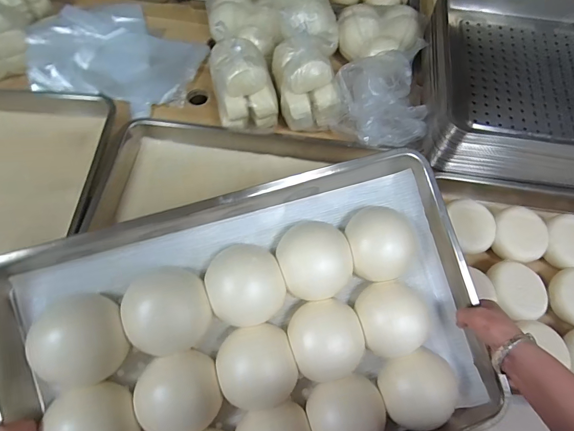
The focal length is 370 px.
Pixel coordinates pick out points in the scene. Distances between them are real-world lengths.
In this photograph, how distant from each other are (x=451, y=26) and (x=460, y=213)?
407 millimetres

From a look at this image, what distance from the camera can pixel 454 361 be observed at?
0.52 metres

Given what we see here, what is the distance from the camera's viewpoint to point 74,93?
0.83 meters

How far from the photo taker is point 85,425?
1.399 feet

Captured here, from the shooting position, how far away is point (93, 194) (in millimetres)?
692

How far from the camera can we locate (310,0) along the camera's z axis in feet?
2.45

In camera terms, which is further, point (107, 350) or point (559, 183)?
point (559, 183)

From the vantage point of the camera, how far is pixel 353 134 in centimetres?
74.1

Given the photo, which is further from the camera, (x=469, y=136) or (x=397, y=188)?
(x=469, y=136)

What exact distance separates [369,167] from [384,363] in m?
0.28

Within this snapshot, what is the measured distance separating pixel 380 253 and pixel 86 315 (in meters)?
0.37

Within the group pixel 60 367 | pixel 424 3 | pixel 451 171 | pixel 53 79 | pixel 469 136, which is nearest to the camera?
pixel 60 367

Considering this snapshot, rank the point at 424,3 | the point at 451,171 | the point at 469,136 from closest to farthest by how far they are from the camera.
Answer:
the point at 469,136, the point at 451,171, the point at 424,3

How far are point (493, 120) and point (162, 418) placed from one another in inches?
28.25

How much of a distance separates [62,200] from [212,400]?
0.53 m

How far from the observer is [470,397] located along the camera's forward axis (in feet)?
1.63

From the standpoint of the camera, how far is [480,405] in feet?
1.60

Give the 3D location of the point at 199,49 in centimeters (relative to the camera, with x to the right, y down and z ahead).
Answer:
(-20.5, -39.7, 90.8)

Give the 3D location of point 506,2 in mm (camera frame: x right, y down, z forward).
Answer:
(464, -448, 757)

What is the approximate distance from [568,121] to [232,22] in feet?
2.35

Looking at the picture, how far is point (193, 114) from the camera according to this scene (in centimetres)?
83.7

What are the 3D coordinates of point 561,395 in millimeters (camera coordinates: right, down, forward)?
(288, 189, 364)

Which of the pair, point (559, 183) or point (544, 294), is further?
point (559, 183)
